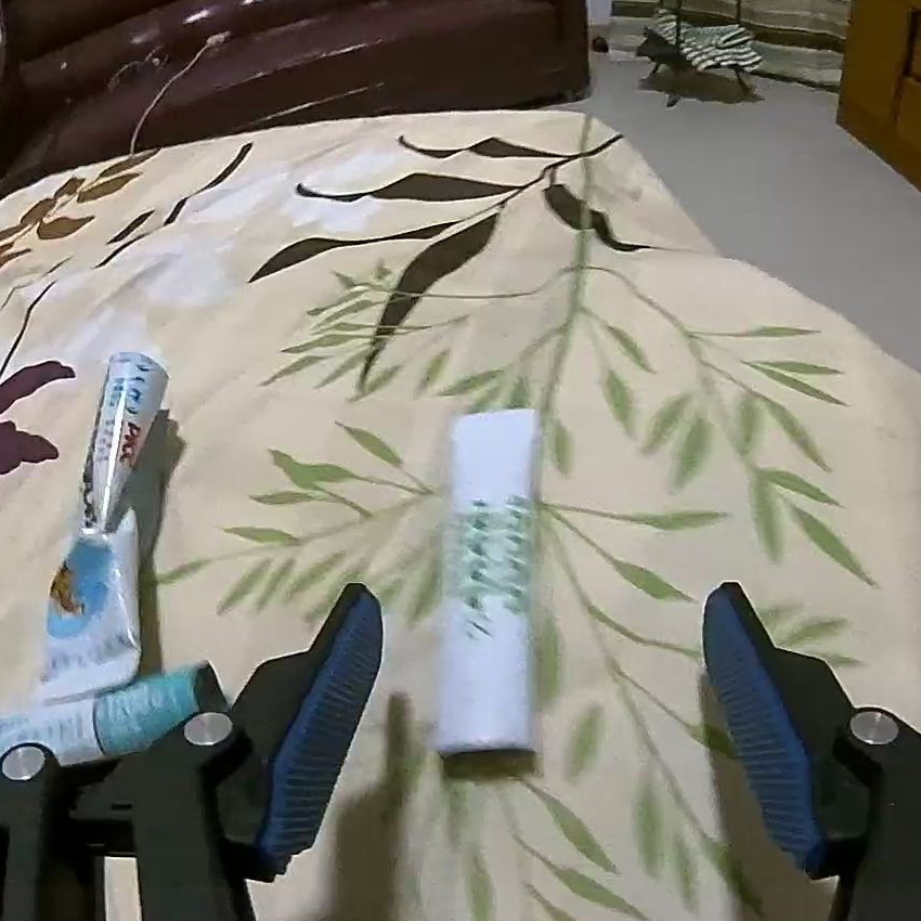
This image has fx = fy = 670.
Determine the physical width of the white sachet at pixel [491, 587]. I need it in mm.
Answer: 21
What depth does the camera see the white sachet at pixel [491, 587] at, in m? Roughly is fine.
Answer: 0.14
